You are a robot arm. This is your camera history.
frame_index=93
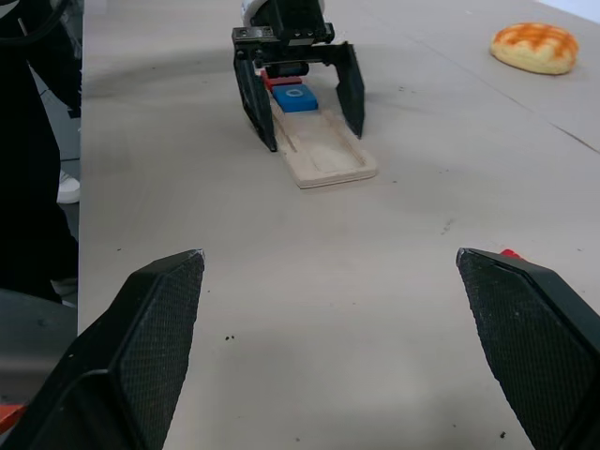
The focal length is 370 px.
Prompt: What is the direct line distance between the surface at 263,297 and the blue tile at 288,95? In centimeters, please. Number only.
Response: 19.0

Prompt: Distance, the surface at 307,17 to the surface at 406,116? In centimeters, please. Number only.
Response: 11.6

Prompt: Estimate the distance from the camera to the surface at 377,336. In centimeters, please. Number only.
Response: 16.5

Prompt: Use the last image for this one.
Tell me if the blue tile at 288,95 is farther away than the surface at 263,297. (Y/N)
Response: Y.

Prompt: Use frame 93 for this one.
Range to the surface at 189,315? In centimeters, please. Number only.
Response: 9.0

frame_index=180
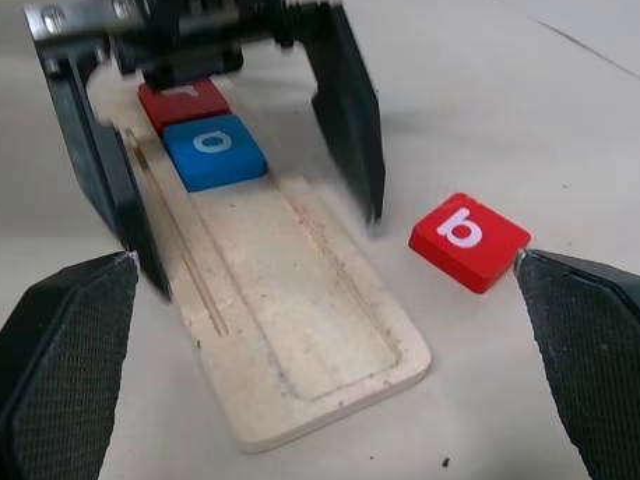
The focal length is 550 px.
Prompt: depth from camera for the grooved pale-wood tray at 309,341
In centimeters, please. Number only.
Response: 15.9

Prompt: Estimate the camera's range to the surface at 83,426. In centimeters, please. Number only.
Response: 7.4

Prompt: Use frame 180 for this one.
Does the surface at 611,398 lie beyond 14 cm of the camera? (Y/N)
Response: N.

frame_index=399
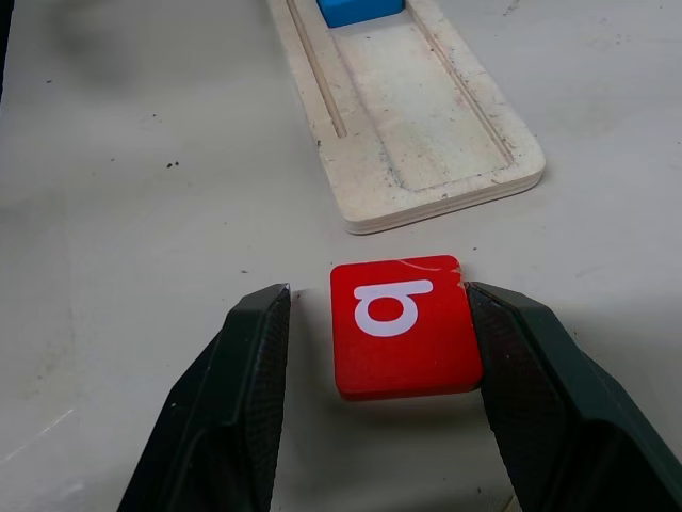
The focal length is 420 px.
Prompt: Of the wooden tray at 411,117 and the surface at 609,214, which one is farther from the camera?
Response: wooden tray at 411,117

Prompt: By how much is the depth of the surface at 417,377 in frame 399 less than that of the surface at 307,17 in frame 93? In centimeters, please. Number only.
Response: 17.7

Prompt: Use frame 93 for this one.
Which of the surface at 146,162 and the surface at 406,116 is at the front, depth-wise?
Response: surface at 146,162

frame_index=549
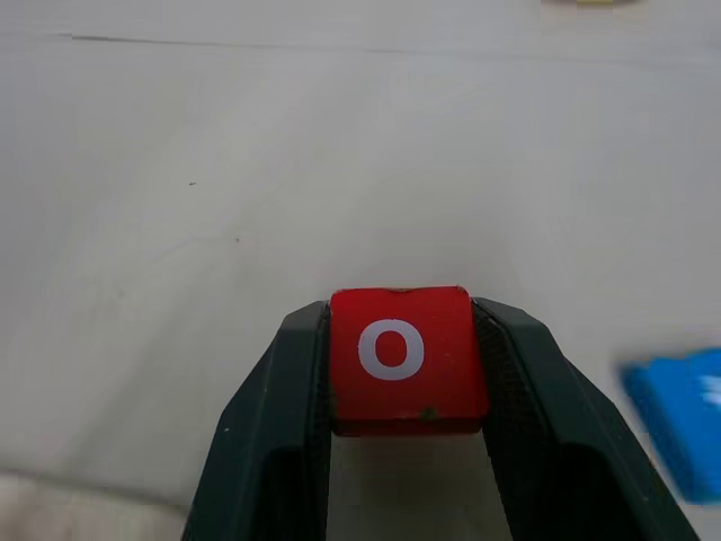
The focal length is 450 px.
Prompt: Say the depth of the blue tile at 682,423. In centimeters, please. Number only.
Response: 9.4

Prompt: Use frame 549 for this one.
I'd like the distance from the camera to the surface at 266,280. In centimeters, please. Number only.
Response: 13.0

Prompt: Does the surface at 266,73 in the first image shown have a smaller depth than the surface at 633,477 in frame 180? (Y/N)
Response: N.

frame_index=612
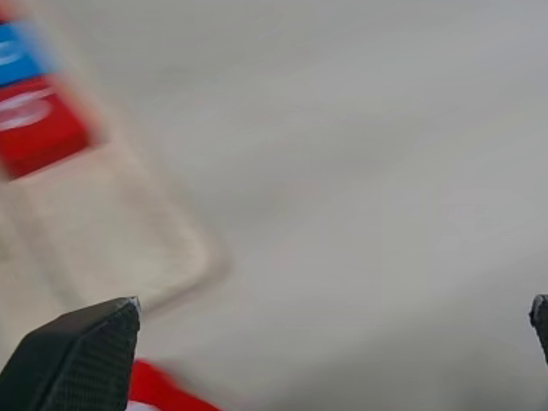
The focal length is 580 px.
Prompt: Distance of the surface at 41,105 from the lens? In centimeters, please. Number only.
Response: 18.9

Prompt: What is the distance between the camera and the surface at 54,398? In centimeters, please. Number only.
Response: 6.5

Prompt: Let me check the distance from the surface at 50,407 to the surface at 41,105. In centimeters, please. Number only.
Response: 14.5

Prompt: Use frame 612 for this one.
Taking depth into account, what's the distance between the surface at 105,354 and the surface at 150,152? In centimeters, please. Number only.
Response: 11.8

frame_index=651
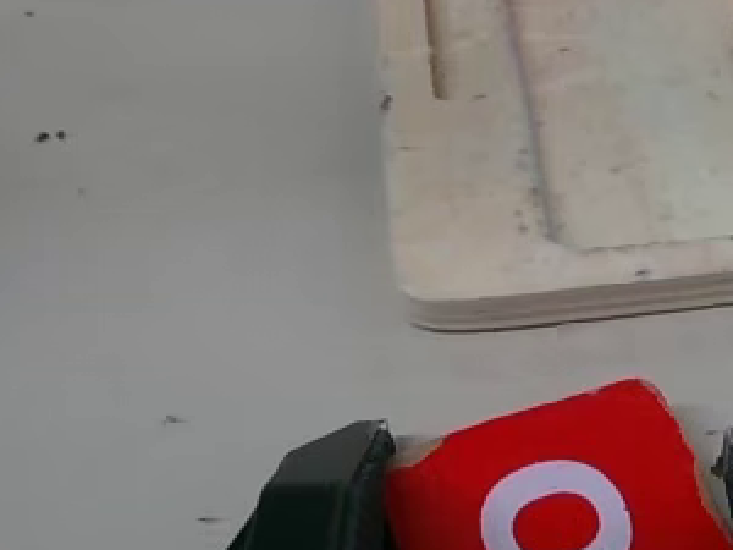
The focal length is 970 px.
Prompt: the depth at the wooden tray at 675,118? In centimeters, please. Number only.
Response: 12.7

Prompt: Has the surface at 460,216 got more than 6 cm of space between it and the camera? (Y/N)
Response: Y.

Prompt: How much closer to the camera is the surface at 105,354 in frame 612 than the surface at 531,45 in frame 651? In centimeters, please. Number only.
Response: 5.3

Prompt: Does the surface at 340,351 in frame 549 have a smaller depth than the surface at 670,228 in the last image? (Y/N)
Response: Y.

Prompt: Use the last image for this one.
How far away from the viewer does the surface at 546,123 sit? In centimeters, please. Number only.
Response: 12.9

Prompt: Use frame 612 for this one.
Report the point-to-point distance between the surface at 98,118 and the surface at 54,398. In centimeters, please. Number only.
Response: 15.2

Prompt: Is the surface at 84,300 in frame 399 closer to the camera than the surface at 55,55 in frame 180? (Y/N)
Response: Y.

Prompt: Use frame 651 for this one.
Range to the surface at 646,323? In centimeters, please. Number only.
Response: 11.1

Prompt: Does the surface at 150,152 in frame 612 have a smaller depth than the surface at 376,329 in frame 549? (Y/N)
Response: N.

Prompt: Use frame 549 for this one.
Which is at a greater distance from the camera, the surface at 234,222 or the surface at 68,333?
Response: surface at 234,222

